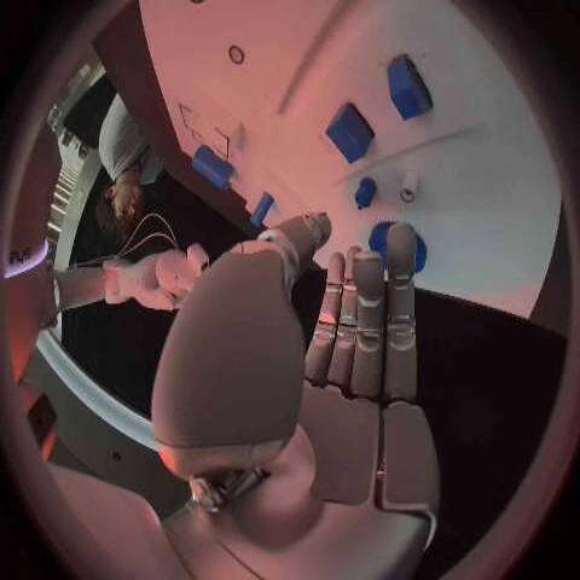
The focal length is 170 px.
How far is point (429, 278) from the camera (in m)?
0.156
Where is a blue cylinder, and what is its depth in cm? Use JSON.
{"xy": [367, 187], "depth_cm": 11.0}
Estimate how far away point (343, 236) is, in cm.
20.9
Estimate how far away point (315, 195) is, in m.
0.168
